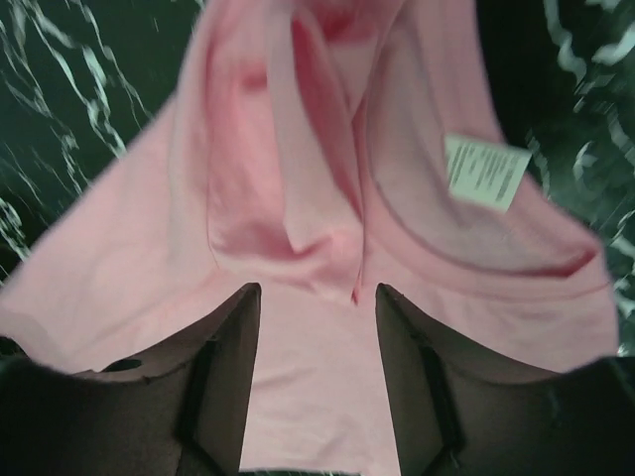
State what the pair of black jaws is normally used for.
gripping and picking up objects
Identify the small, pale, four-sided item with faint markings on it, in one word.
label
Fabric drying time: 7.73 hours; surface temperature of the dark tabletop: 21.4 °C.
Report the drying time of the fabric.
7.73 hours
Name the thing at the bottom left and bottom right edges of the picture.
black gripper fingers
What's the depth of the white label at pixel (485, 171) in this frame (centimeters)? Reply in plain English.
Roughly 19.3 centimetres.
